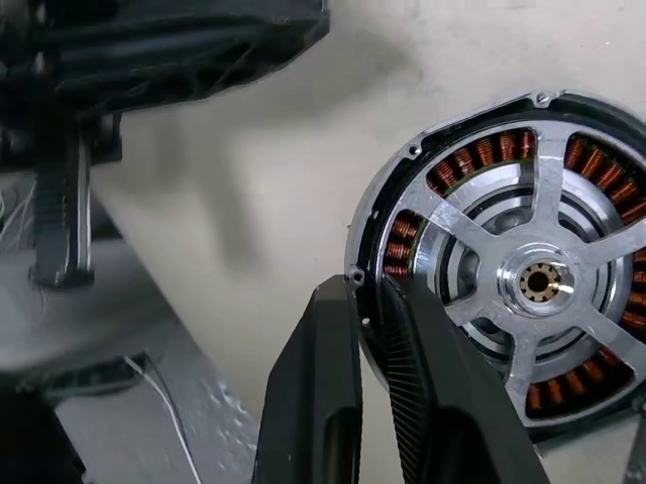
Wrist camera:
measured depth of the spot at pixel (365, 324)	103 millimetres
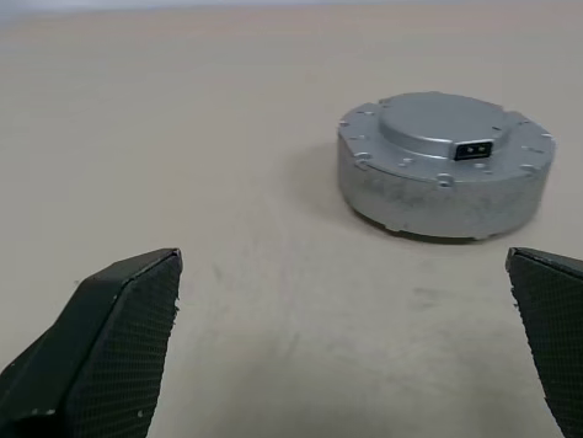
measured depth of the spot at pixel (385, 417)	129 millimetres
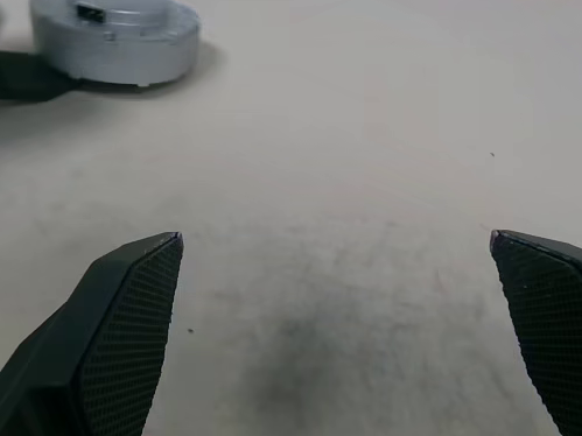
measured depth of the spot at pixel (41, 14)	208 millimetres
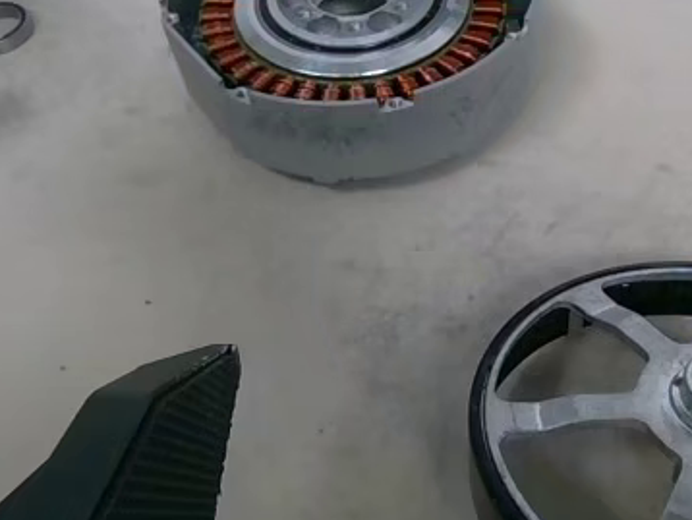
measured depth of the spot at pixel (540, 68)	203 millimetres
